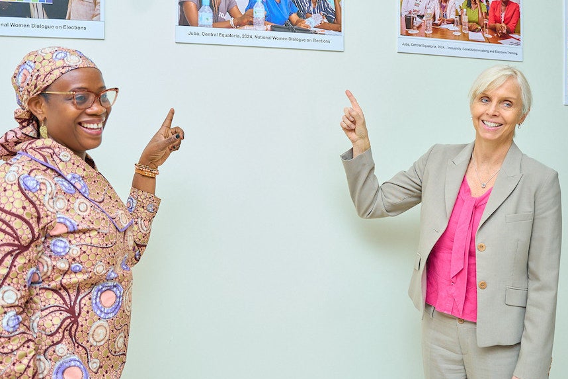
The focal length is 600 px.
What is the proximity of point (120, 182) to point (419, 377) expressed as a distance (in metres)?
1.44

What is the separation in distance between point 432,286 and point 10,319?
1271mm

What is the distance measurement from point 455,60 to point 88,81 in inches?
64.6

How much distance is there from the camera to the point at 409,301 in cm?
247

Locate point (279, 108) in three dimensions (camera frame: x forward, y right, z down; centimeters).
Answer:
(226, -2, -30)

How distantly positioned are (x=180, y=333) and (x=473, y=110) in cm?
127

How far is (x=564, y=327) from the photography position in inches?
106

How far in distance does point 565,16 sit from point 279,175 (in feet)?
4.98

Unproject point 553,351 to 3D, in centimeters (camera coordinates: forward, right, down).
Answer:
(270, 121, 73)

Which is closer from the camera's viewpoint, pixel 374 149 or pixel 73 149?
pixel 73 149

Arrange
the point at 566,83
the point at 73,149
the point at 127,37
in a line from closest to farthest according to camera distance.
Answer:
the point at 73,149
the point at 127,37
the point at 566,83

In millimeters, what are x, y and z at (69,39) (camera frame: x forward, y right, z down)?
(2001, -713, -498)

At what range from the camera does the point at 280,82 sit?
2253 millimetres

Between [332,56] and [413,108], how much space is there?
0.42 metres

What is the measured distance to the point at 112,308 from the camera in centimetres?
142

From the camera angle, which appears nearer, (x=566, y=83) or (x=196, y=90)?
(x=196, y=90)

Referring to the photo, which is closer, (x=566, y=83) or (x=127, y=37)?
(x=127, y=37)

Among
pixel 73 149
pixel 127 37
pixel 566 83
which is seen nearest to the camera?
pixel 73 149

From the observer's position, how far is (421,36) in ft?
8.02

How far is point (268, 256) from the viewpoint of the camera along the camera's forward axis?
227cm

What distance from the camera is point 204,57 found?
2157mm

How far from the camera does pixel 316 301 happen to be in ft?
7.64

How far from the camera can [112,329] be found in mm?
1416
